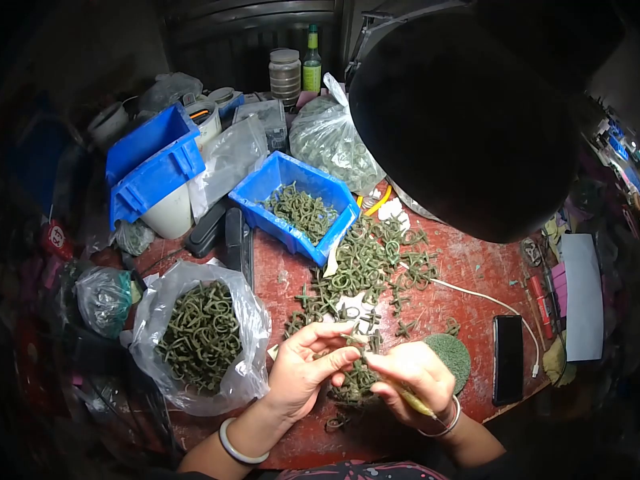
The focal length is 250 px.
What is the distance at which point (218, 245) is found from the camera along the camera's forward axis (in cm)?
40.2

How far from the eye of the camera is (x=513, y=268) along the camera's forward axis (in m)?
0.396

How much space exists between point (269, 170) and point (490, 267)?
45.5 centimetres

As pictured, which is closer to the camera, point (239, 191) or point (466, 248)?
point (239, 191)

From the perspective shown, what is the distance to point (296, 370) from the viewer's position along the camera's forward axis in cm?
22.7

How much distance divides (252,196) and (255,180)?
0.106ft

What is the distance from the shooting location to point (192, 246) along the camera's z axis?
383 millimetres

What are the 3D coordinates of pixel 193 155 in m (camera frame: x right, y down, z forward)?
(-0.173, -0.115, 0.289)

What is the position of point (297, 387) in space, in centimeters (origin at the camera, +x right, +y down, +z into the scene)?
(-2.5, 14.8, 21.6)

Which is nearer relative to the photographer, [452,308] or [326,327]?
[326,327]

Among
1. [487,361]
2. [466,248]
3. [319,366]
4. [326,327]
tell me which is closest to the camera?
[319,366]

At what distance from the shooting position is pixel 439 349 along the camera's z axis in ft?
1.009

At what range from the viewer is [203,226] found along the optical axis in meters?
0.387

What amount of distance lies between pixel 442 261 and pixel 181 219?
0.473 meters

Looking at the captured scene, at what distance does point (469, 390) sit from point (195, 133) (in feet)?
1.794

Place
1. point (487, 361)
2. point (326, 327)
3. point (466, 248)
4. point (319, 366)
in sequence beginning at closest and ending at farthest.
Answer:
point (319, 366) < point (326, 327) < point (487, 361) < point (466, 248)

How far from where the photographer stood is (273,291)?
1.216 ft

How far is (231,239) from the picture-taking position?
1.156 feet

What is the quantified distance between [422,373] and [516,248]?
43.2cm

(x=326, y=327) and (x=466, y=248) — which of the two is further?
(x=466, y=248)

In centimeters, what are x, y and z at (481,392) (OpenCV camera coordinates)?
(26.5, 25.2, 28.5)

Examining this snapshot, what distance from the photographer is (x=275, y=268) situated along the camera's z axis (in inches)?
15.37

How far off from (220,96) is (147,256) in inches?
17.57
